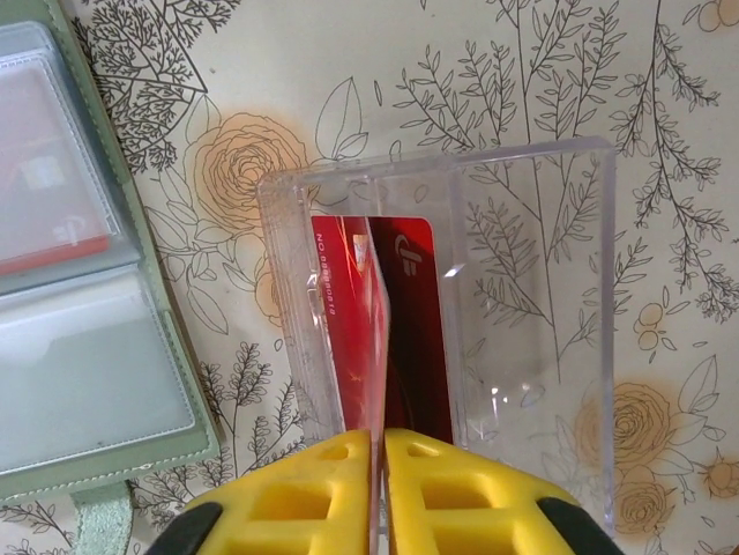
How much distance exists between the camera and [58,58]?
5.03 inches

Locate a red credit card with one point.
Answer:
[356, 335]

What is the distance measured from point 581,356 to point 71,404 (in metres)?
0.186

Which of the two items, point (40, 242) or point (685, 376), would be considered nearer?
point (40, 242)

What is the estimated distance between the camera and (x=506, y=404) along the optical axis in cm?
17.5

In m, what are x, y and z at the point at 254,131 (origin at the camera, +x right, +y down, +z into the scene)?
(-0.038, -0.047, 0.144)

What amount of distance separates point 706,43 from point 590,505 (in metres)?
0.180

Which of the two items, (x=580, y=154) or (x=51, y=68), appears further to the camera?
(x=580, y=154)

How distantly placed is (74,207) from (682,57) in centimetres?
20.0

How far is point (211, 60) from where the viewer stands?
138 mm

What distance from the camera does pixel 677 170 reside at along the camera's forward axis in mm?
157

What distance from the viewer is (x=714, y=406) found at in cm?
18.2

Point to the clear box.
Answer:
[531,288]

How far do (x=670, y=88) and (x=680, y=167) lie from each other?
27 mm

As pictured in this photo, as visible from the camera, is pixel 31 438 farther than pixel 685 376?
No

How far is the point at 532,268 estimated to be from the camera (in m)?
0.162

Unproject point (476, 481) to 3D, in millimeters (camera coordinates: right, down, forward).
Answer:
(16, 32, 70)

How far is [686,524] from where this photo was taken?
0.196 m

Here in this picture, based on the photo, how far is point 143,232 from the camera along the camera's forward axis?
5.80 inches
